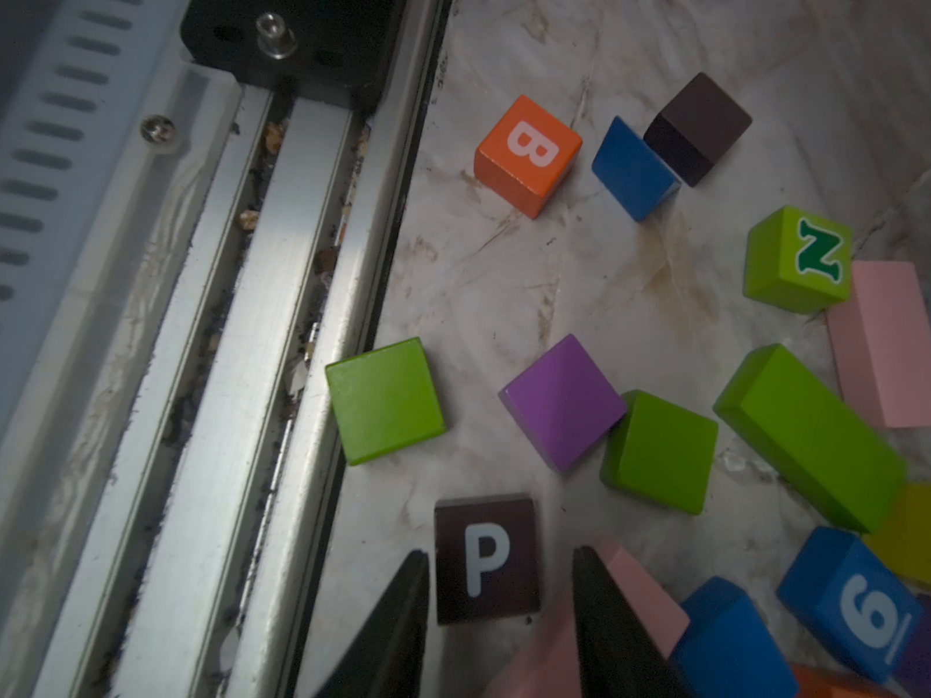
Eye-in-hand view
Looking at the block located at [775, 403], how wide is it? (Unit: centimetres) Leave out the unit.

3.1

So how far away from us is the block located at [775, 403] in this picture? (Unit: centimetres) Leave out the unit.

13.4

